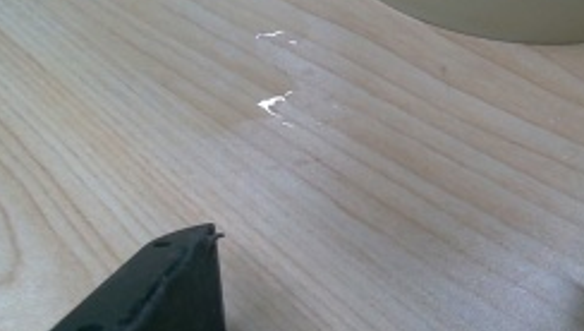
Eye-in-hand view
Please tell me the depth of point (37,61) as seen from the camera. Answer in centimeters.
It's about 15.4 centimeters away.
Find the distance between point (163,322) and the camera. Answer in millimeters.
Somewhere near 69 millimeters.
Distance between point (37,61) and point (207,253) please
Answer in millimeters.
Around 97 millimeters, point to point.
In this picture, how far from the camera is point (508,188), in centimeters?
Looks like 11.2 centimeters.
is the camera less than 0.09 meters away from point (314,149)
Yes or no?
no
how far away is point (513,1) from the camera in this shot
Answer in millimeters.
It's roughly 127 millimeters from the lens.
